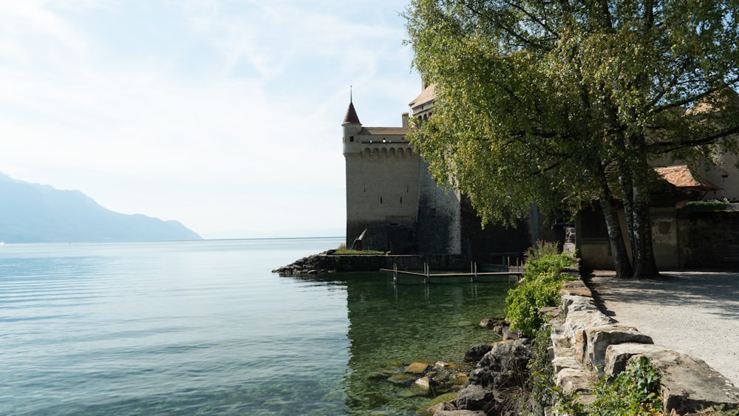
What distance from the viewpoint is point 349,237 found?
4619cm

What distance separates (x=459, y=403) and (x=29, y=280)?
158 ft

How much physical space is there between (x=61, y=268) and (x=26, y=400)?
5877 cm

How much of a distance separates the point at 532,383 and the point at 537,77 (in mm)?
8690

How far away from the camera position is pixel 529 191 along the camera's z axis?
1449cm

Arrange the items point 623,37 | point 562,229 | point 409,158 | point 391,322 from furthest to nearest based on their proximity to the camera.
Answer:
point 409,158 → point 562,229 → point 391,322 → point 623,37

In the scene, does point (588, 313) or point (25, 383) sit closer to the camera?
point (588, 313)

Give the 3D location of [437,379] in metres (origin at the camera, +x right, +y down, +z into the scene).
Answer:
(1.34, 3.40, 10.16)

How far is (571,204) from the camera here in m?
16.4

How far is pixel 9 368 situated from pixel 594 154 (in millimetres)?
16499

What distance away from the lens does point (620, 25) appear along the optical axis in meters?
13.6

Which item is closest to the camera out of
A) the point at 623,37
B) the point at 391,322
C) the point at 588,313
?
the point at 588,313

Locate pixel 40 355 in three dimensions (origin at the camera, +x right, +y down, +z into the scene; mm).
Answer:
(-9721, 4364, 15125)

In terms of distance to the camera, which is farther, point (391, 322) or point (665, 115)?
point (391, 322)

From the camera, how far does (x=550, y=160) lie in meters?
15.3

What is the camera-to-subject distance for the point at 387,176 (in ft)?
153

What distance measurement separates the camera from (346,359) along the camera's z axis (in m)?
12.7

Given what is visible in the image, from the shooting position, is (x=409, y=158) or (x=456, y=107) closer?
(x=456, y=107)

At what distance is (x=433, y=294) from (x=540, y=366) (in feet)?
59.2

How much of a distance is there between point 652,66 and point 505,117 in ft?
11.6

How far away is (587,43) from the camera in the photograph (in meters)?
12.5

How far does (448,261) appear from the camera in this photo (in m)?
38.9

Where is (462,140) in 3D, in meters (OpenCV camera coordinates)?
(2.68, -1.95, 14.71)
